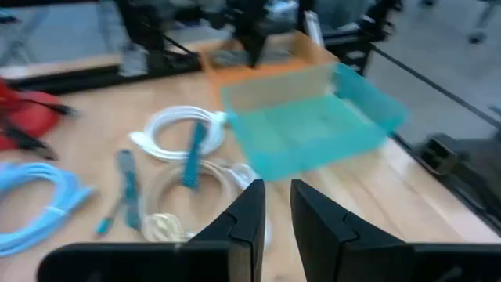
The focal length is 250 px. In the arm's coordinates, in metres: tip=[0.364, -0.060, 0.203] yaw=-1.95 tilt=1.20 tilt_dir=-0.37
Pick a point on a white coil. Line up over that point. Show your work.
White coil: pixel (176, 128)
Where the gripper would land: below the picture
Gap right in the picture ≈ -0.152 m
Gap up in the picture ≈ 0.290 m
Picture right, in the arm's axes = (cos(yaw), sin(yaw)) = (cos(-1.95), sin(-1.95)) = (-0.370, -0.929)
Picture up, in the arm's axes = (-sin(yaw), cos(yaw)) = (0.929, -0.370)
Move = gap right × picture right + gap up × picture up = -0.152 × (-0.370, -0.929) + 0.290 × (0.929, -0.370) = (0.326, 0.034) m
New position = tip + move = (0.364, -0.060) + (0.326, 0.034) = (0.690, -0.026) m
Distance to move = √(0.326² + 0.034²) = 0.328 m
Already lined up (within 0.02 m)? 0.328 ≥ 0.02, so no
